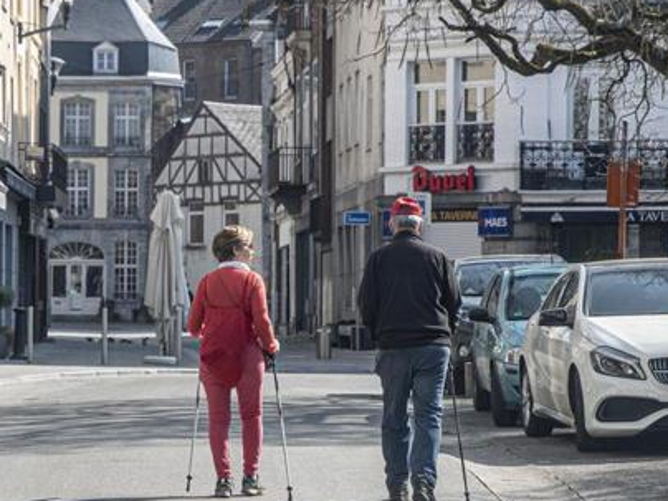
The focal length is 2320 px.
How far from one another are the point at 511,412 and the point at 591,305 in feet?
12.4

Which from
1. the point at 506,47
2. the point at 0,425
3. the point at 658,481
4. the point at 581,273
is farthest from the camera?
the point at 506,47

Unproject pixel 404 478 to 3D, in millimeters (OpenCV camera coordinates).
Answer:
(429, 1395, 14156)

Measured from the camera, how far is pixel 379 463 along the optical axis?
17275 mm

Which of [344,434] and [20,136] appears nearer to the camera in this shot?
[344,434]

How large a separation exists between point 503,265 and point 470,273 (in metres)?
0.49

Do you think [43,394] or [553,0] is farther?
[43,394]

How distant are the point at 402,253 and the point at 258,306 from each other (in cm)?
110

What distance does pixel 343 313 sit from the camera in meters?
61.9

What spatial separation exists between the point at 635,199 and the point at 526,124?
21486 mm

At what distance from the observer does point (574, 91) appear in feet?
171

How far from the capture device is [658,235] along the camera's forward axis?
52.2 m

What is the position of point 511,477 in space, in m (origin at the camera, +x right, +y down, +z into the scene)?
(1.27, 1.62, 16.52)

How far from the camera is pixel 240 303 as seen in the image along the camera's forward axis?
1483 centimetres

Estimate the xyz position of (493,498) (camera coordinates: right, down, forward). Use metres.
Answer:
(1.00, 1.55, 14.48)

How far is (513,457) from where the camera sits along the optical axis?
18537 millimetres

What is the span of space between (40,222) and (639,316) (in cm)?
4486

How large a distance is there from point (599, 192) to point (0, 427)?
99.7 feet

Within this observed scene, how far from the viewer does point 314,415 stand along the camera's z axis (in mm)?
24379

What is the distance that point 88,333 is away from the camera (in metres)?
78.3

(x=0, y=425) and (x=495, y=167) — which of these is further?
(x=495, y=167)

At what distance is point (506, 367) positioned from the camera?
2272 cm

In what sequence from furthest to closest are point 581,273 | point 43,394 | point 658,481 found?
1. point 43,394
2. point 581,273
3. point 658,481
